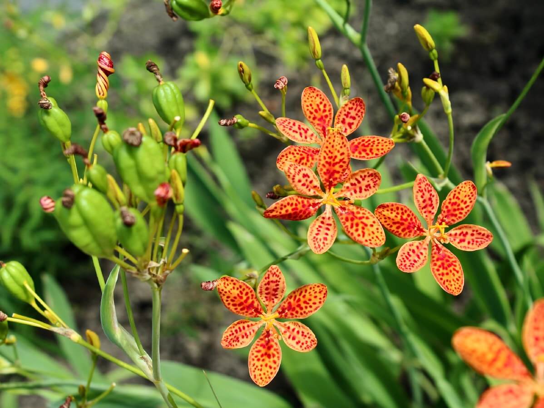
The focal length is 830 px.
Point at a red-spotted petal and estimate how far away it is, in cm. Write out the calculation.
Position in the image: (488, 354)
Endpoints: (454, 333), (529, 378)
Span in the image = √((529 − 454)² + (378 − 333)²) = 87 px
Real span ≈ 2.8 cm
Depth = focal length × real span ÷ span in the image = 830 × 2.8 ÷ 87 = 26.7 cm
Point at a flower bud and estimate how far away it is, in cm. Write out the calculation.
Position in the image: (314, 43)
Endpoints: (310, 27), (317, 59)
Span in the image = √((317 − 310)² + (59 − 27)²) = 33 px
Real span ≈ 1.5 cm
Depth = focal length × real span ÷ span in the image = 830 × 1.5 ÷ 33 = 37.7 cm
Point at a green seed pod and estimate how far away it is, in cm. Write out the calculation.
Position in the image: (87, 220)
Endpoints: (68, 188), (109, 256)
Span in the image = √((109 − 68)² + (256 − 188)²) = 79 px
Real span ≈ 2.6 cm
Depth = focal length × real span ÷ span in the image = 830 × 2.6 ÷ 79 = 27.3 cm
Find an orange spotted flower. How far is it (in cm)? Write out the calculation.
Position in the image: (330, 198)
Endpoints: (319, 150), (366, 246)
Span in the image = √((366 − 319)² + (246 − 150)²) = 107 px
Real span ≈ 4.2 cm
Depth = focal length × real span ÷ span in the image = 830 × 4.2 ÷ 107 = 32.6 cm
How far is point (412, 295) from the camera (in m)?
0.523
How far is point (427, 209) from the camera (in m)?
0.336
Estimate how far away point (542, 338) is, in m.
0.276
